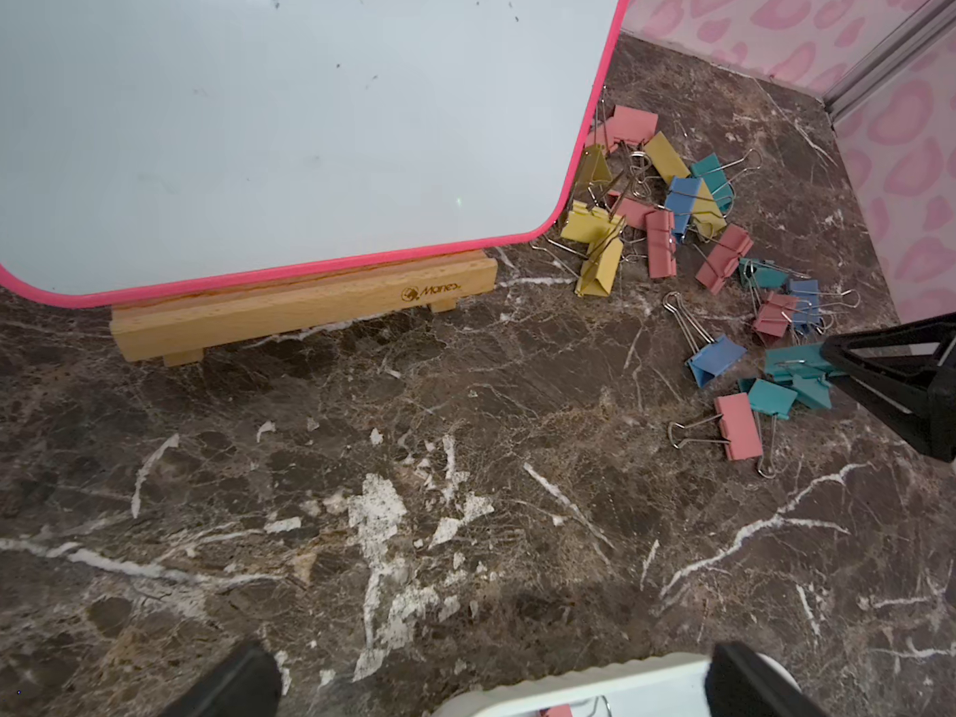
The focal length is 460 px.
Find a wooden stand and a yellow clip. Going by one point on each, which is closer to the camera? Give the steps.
Wooden stand: pixel (169, 328), depth ≈ 20.1 cm
Yellow clip: pixel (600, 265), depth ≈ 35.4 cm
Depths: 20.1 < 35.4
Answer: wooden stand
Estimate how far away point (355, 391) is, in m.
0.28
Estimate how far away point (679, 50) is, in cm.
54.2
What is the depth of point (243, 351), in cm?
26.4
